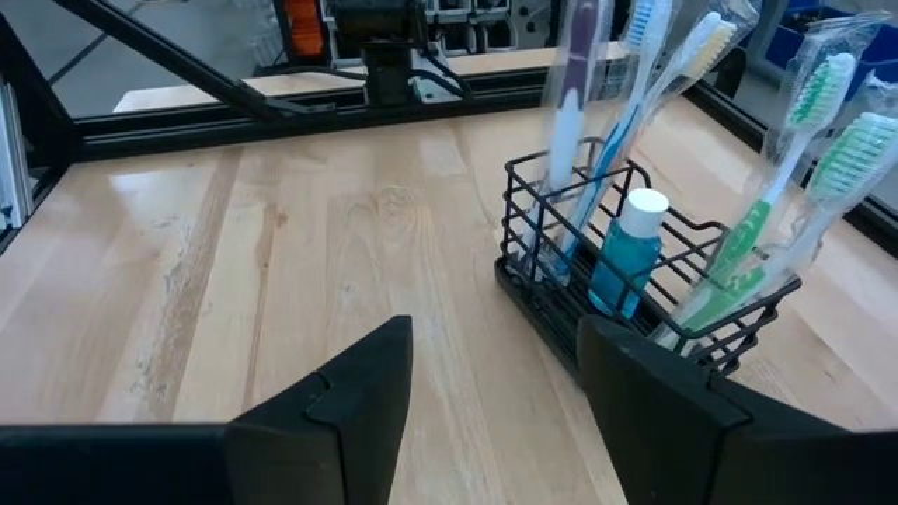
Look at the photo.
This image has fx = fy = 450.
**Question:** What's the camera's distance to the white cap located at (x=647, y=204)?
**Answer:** 9.8 inches

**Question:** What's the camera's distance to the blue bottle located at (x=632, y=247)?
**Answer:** 10.3 inches

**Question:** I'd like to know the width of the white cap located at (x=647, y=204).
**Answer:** 0.9 inches

